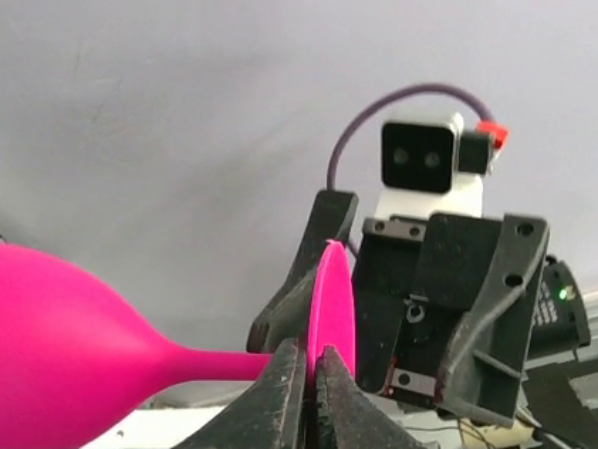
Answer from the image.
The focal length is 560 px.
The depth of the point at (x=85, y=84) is 591 mm.
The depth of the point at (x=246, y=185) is 636 mm.
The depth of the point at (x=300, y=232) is 663 mm.
